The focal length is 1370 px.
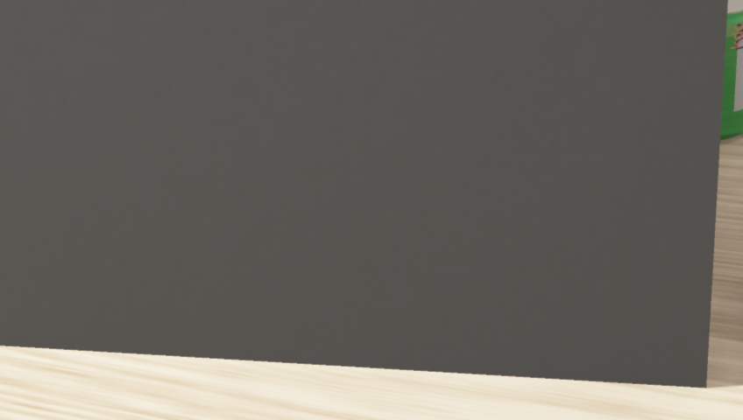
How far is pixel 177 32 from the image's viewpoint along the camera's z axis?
627mm

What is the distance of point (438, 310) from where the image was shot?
659 mm

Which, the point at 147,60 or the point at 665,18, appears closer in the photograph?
the point at 665,18

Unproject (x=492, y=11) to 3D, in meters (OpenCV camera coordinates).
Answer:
(0.053, -0.086, 0.593)

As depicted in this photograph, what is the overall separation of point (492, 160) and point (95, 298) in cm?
22.1

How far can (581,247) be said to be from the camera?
2.069ft

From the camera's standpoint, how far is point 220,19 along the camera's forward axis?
0.620 metres

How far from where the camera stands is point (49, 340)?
714 millimetres

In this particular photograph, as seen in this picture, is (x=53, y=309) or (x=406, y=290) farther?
(x=53, y=309)

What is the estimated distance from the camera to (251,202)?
656mm

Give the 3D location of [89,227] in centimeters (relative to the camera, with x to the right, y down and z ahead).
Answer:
(-14.0, 0.9, 68.0)

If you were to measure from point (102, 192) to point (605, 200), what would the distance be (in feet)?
0.799

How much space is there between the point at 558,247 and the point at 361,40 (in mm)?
132

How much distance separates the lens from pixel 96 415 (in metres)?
0.654

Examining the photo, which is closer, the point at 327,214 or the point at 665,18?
the point at 665,18

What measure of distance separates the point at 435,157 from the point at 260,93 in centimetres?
8.6

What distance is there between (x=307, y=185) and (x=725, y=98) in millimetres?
384

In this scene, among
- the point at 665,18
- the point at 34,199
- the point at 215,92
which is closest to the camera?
the point at 665,18

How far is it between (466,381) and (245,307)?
11.5 centimetres

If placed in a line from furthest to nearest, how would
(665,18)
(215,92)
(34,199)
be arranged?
(34,199) → (215,92) → (665,18)

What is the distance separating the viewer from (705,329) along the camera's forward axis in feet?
2.084

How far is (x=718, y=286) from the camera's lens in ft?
2.429

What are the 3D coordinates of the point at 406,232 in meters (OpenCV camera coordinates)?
(0.017, 0.011, 0.645)
